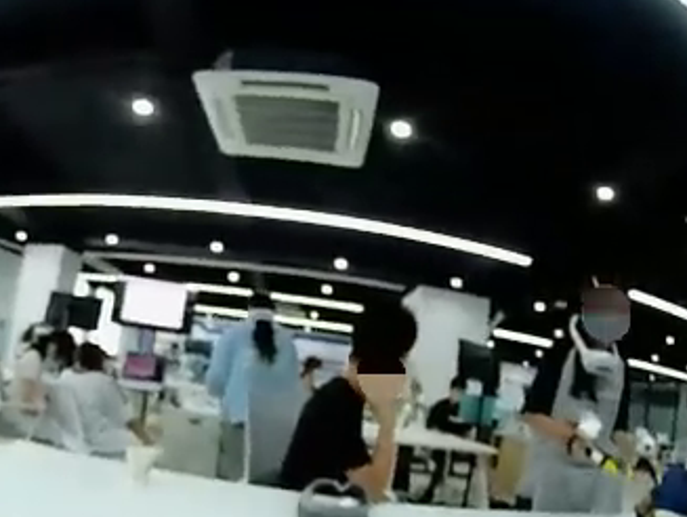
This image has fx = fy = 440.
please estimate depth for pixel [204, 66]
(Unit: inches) About 98.5 inches from the camera.
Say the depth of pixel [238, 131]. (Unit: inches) Depth: 105.5 inches.
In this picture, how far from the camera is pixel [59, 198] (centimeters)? 406.3 centimeters.
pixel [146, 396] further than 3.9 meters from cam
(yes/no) No
